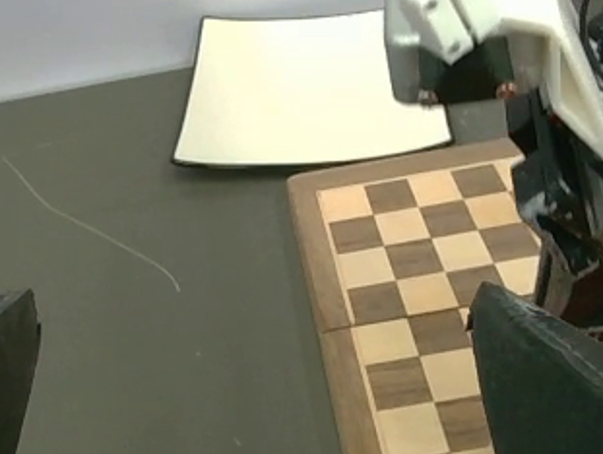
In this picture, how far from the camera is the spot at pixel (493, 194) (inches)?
around 20.4 in

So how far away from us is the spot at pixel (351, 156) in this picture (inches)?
around 22.5 in

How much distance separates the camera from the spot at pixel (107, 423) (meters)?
around 0.448 m

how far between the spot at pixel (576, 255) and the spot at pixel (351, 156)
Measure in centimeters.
around 34.1 cm

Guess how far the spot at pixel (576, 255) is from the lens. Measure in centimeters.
around 23.9 cm

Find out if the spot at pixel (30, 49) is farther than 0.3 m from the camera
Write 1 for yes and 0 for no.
1

